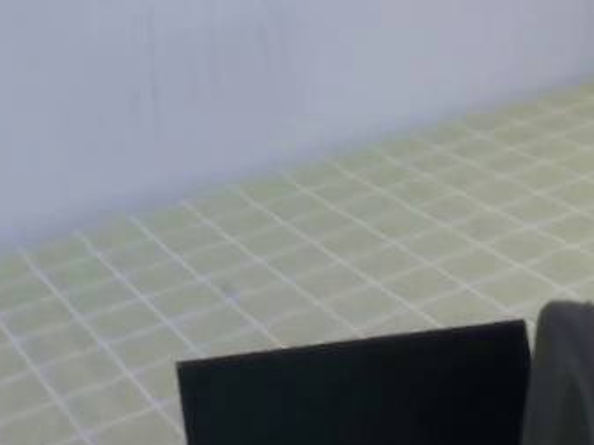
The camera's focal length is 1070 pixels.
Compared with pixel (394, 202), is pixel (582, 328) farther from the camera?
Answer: nope
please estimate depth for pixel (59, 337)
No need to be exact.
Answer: Seen from the camera, pixel (59, 337) lies at a depth of 71 centimeters.
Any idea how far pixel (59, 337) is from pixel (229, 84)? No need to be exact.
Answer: The vector from pixel (59, 337) to pixel (229, 84) has a length of 29 centimeters.
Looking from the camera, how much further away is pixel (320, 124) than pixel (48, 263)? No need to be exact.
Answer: The extra depth of pixel (320, 124) over pixel (48, 263) is 15 centimeters.
